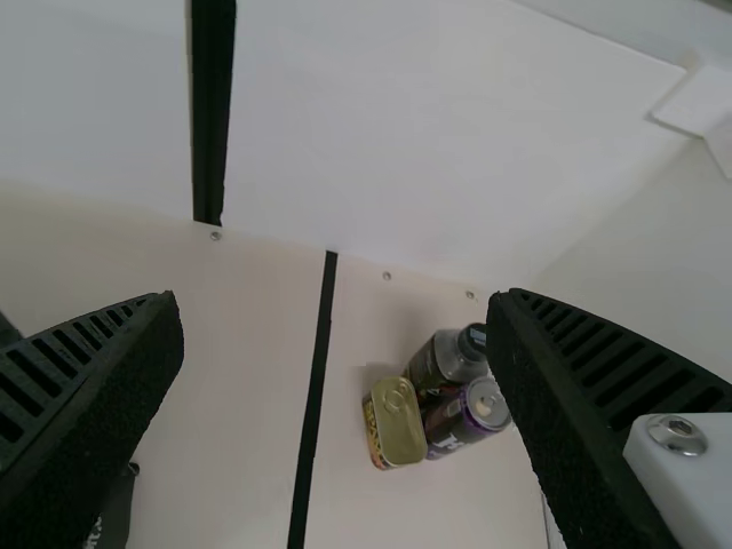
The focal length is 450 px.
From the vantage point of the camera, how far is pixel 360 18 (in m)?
0.395

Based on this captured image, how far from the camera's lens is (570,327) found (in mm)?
94

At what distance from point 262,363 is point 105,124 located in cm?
33.1

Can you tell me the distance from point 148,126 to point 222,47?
14.6 centimetres

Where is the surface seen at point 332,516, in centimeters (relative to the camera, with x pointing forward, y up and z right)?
(49.0, -26.6, -3.8)

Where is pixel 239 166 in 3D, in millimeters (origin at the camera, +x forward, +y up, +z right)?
(548, 131, -155)

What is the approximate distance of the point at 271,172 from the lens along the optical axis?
1.819ft

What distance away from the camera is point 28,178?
0.583 meters

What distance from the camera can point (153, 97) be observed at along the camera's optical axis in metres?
0.473

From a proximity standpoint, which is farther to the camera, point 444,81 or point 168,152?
point 168,152

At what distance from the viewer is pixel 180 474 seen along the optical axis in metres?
0.467

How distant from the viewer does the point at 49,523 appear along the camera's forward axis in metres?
0.064

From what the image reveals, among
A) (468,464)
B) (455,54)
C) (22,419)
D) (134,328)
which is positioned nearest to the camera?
(22,419)

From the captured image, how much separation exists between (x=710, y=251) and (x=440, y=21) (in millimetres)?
341

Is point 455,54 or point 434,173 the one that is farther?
point 434,173

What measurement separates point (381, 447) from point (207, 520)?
0.634 feet

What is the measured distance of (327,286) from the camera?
64.9 centimetres

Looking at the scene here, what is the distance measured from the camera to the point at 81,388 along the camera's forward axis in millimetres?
77

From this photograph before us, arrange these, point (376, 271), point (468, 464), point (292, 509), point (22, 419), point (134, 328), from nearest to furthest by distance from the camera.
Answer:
point (22, 419)
point (134, 328)
point (292, 509)
point (468, 464)
point (376, 271)

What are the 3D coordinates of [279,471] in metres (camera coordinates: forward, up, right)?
(0.498, -0.221, -0.097)

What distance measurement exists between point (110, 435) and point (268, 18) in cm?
41.0

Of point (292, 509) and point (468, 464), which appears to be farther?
point (468, 464)

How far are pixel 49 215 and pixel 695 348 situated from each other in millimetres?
759
